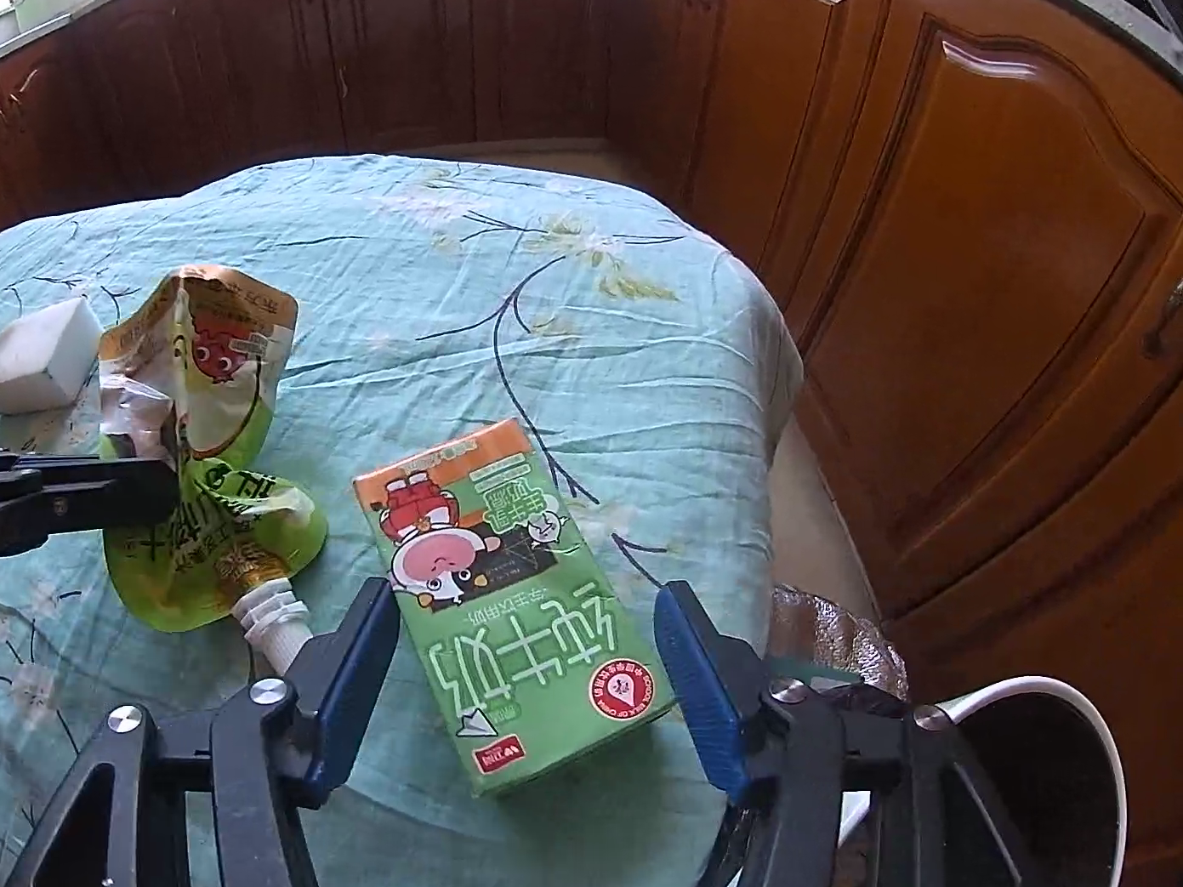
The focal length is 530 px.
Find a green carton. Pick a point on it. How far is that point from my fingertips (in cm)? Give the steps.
Where the fingertips would meet: pixel (526, 597), depth ≈ 12.9 cm
Green carton: pixel (537, 665), depth ≈ 10.1 cm
Forward = object depth - fingertip depth = 10.1 - 12.9 = -2.8 cm
Right of the fingertips ≈ 0.2 cm
Down from the fingertips ≈ 0.7 cm
Straight-line distance = √(forward² + right² + down²) = √((-2.8)² + 0.2² + 0.7²) = 2.9 cm
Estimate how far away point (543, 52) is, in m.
1.04
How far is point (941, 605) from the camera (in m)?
0.43
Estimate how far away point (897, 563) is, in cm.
51.0
